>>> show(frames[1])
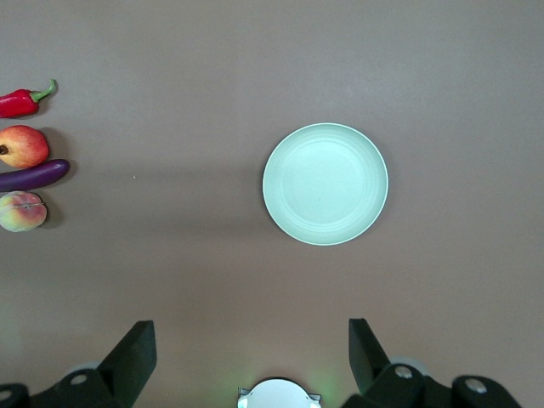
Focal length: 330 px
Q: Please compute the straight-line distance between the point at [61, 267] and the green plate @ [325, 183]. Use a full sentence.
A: Between the point at [61, 267] and the green plate @ [325, 183], the distance is 0.584 m.
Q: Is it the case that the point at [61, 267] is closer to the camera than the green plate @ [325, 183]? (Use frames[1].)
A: no
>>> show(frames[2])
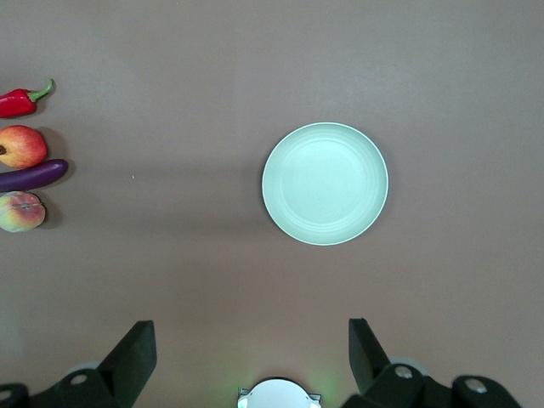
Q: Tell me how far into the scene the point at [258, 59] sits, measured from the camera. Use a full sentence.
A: Seen from the camera, the point at [258, 59] lies at a depth of 0.568 m.
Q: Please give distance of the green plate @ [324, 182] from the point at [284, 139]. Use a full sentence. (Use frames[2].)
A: The 3D distance between the green plate @ [324, 182] and the point at [284, 139] comes to 0.108 m.
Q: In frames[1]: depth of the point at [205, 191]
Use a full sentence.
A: The z-distance from the camera to the point at [205, 191] is 0.636 m.
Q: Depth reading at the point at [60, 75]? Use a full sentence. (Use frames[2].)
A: Seen from the camera, the point at [60, 75] lies at a depth of 0.599 m.
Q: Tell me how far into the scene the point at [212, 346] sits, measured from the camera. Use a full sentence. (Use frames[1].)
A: The distance between the camera and the point at [212, 346] comes out to 0.719 m.
